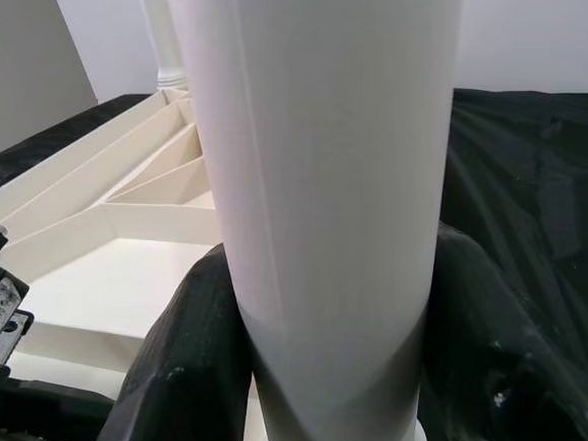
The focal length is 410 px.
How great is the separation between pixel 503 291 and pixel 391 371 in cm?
2.1

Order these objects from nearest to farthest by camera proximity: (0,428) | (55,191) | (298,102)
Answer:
(298,102), (0,428), (55,191)

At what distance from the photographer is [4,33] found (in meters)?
0.84

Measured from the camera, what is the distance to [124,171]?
453mm

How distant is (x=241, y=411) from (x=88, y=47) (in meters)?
0.90

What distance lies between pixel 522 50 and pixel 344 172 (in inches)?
20.31

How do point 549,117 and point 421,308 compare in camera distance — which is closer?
point 421,308

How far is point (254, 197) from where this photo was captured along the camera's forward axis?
5.5 centimetres

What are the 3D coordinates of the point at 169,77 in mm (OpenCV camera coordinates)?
(-186, -215, 606)

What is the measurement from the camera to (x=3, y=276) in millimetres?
137

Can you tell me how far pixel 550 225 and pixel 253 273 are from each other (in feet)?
1.19

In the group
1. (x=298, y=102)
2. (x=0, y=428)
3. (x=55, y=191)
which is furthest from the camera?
(x=55, y=191)

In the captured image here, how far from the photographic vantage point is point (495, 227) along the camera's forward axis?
352 mm

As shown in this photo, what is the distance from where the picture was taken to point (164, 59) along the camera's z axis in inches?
23.50

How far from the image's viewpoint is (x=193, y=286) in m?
0.07

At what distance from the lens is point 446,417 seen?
64 millimetres

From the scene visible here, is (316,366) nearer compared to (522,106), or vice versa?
(316,366)

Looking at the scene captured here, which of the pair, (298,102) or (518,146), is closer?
(298,102)

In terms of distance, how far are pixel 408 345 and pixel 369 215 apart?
0.083 feet

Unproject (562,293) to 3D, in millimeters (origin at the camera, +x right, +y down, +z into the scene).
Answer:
(185, 50, 285)

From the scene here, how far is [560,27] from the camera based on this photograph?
0.44 meters

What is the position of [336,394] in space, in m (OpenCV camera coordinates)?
(0.007, 0.027, 0.066)

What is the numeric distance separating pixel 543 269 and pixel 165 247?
0.29 m
